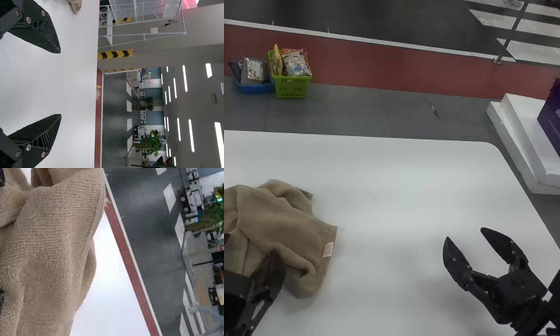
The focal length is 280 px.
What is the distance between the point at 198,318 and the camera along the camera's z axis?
647.8 cm

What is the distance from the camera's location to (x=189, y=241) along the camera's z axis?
7902 mm

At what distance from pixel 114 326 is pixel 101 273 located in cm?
8.9

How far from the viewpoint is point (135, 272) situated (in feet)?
10.45

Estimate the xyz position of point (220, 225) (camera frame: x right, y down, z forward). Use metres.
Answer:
(3.381, -0.835, 8.693)

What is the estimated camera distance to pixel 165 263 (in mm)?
4765

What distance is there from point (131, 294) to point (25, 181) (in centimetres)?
33.2

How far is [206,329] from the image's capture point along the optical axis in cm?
703.7

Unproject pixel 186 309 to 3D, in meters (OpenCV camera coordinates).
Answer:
(1.424, 1.103, 5.414)

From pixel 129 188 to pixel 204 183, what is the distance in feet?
32.64

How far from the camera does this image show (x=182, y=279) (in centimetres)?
588.5

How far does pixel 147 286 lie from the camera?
349.1 centimetres

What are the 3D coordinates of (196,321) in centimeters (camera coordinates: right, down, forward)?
(183.5, 150.5, 611.3)

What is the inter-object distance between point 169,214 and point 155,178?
107.1 cm

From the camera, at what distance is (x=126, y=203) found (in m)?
3.57

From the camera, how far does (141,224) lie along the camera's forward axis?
397.8cm

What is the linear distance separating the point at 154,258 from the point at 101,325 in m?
3.82
